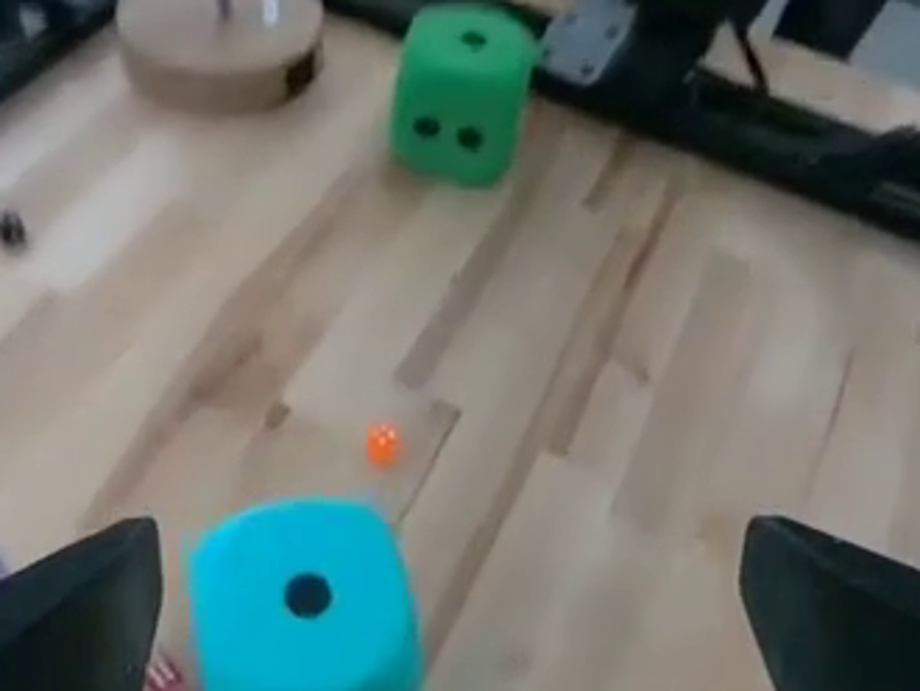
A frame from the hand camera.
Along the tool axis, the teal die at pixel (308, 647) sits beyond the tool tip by 17 centimetres.
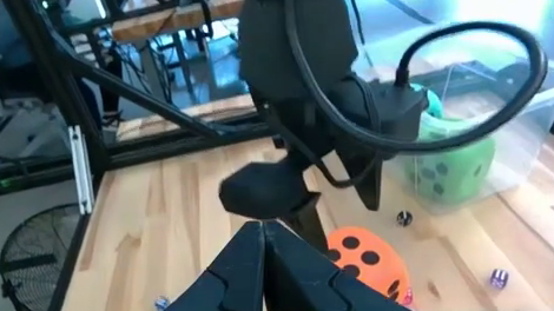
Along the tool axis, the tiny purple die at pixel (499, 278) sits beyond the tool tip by 24 centimetres.
